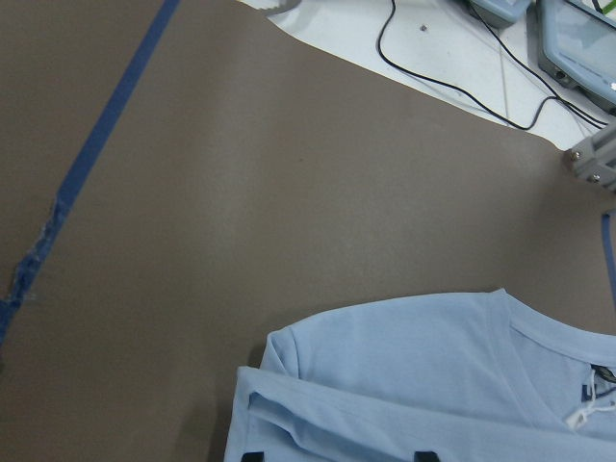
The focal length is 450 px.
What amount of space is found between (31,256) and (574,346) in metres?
0.35

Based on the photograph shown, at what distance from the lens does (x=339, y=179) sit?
0.31 meters

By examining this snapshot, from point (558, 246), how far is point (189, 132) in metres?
0.29

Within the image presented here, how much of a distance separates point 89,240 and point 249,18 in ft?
0.71

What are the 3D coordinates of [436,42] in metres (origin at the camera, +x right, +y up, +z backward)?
(0.177, 0.265, -0.620)

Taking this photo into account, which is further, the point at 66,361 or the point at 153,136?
the point at 153,136

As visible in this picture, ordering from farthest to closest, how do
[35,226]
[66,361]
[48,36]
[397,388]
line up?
[48,36], [397,388], [35,226], [66,361]

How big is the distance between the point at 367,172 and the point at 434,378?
14.5 centimetres

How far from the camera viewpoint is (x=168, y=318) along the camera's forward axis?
22.8cm

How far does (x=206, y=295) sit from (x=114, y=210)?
0.226ft

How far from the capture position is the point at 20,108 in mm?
251

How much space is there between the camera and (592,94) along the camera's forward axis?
2.245 ft

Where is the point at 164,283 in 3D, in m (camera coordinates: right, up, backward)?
(-0.076, -0.026, -0.235)

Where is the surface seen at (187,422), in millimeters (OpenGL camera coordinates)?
(-57, -89, -211)

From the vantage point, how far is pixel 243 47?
1.091 ft

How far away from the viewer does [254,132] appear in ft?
0.99

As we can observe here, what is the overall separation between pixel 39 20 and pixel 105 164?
11.3 cm

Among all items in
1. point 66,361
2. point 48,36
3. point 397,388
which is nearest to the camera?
point 66,361

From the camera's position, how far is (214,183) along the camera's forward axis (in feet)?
0.89

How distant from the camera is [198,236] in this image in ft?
0.83

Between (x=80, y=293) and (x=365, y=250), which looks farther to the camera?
(x=365, y=250)

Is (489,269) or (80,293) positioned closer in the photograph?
(80,293)

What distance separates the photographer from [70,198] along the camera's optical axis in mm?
238
